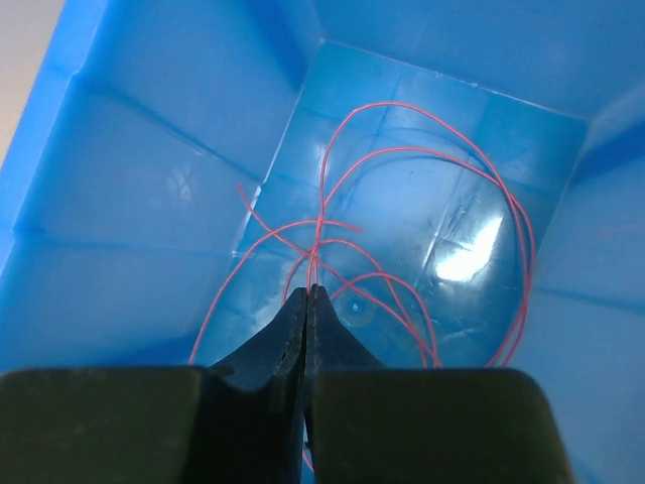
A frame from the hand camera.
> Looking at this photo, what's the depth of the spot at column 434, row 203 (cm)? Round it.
~18 centimetres
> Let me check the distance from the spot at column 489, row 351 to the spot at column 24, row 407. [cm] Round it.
~18 centimetres
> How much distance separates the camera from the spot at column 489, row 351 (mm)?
~174 millimetres
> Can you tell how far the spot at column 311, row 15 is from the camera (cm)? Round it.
~18 centimetres
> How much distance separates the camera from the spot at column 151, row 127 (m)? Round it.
~0.13 metres
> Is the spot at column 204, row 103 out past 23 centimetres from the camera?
No
